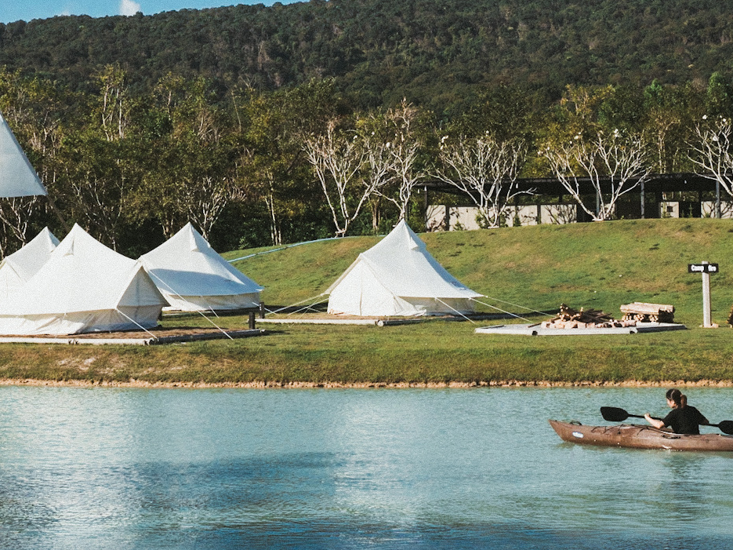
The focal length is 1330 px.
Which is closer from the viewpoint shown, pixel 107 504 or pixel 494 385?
pixel 107 504

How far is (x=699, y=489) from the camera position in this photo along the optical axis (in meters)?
18.1

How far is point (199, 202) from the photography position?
73.8 meters

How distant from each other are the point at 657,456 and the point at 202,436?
7.78m

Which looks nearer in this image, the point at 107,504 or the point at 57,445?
the point at 107,504

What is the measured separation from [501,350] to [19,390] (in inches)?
449

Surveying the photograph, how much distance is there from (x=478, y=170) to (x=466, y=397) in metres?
52.7

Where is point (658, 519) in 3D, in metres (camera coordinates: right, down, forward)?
(3.49, 2.91, 16.25)

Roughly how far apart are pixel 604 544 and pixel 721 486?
4.07 metres

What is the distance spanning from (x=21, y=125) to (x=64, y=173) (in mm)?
6686

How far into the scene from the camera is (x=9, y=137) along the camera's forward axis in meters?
44.7

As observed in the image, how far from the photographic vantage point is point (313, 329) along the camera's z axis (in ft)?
133

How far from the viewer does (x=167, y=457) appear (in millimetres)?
21202

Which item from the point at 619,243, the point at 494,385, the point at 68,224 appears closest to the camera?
the point at 494,385

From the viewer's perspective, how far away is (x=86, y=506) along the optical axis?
1734cm

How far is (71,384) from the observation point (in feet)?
105

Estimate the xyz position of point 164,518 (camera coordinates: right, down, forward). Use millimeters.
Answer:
(-2520, 3021, 16515)

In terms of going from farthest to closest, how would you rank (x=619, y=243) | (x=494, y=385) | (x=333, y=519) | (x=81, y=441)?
(x=619, y=243) > (x=494, y=385) > (x=81, y=441) > (x=333, y=519)

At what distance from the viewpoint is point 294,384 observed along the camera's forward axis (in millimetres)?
30533

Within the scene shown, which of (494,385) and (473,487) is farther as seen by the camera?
(494,385)

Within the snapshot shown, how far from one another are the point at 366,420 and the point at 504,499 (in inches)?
298

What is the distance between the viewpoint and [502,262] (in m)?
55.8

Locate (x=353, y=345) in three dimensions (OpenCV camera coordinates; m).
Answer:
(-0.35, 1.81, 34.18)
